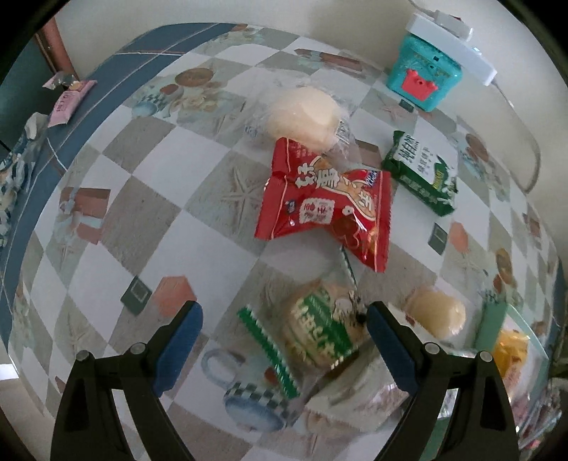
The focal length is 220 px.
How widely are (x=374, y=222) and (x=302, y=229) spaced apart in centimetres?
4.2

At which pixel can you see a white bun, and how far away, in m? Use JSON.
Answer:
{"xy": [305, 113], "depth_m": 0.128}

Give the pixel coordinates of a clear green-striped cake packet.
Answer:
[319, 326]

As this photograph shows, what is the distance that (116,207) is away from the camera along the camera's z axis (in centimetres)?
13.9

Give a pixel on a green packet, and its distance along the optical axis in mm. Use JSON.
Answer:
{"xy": [422, 170], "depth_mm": 140}

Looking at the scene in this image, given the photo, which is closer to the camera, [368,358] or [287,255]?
[368,358]

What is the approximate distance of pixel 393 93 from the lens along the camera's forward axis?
7.95 inches

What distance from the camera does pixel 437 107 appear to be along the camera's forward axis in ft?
0.685

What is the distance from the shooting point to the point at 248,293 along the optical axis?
0.133m

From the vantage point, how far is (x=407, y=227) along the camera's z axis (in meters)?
0.153

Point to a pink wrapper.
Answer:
(67, 103)

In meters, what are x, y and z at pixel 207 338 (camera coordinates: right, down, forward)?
(-0.048, 0.060, 0.124)

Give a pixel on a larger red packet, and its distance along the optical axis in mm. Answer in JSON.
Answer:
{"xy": [327, 202], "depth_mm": 108}

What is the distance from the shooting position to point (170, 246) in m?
0.136

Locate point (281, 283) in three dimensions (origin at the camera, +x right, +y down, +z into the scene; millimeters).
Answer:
(-1, 25, 137)

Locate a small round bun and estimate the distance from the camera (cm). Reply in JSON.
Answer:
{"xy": [436, 312], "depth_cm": 11.2}

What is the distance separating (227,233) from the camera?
0.142m

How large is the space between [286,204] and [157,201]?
0.331 ft

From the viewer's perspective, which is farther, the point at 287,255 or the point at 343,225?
the point at 287,255

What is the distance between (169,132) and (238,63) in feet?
0.428

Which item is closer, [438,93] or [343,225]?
[343,225]

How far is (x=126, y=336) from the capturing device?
11.7 cm

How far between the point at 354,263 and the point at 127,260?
0.164m
